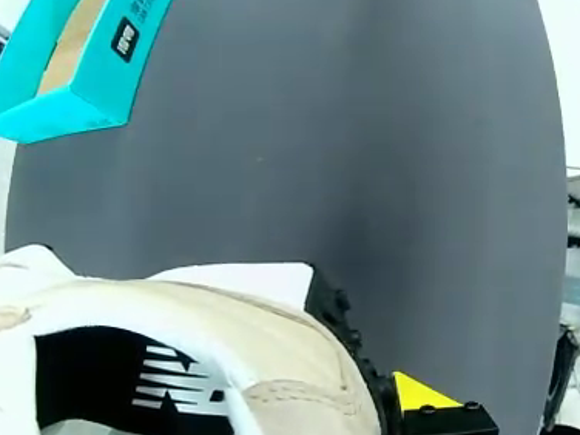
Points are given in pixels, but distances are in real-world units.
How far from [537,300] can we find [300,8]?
556 millimetres

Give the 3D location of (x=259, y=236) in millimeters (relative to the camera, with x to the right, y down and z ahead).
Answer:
(-37, 23, 399)

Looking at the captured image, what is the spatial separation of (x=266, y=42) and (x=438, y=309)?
1.435 feet

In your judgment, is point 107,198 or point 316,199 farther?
point 107,198

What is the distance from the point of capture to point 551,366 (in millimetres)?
331

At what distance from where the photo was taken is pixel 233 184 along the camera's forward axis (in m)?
0.409

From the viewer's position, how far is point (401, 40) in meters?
0.403

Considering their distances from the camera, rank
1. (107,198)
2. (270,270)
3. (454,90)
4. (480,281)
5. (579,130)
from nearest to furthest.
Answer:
(270,270) → (480,281) → (454,90) → (107,198) → (579,130)

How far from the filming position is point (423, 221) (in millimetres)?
376

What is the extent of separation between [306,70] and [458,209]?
0.902 feet

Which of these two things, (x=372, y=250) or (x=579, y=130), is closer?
(x=372, y=250)

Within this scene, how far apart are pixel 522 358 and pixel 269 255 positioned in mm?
380

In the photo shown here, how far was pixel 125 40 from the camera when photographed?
380 mm

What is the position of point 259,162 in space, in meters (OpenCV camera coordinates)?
(-0.039, -0.069, 0.408)

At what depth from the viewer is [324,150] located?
1.310 feet

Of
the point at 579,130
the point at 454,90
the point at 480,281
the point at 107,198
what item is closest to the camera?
the point at 480,281

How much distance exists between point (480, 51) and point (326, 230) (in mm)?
360

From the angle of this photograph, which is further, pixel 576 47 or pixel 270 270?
pixel 576 47

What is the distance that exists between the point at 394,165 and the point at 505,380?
341 mm

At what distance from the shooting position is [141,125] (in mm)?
437

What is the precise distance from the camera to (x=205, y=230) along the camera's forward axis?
0.408m

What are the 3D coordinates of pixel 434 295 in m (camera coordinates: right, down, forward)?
(0.176, 0.096, 0.366)

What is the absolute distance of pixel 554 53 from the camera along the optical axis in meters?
1.103
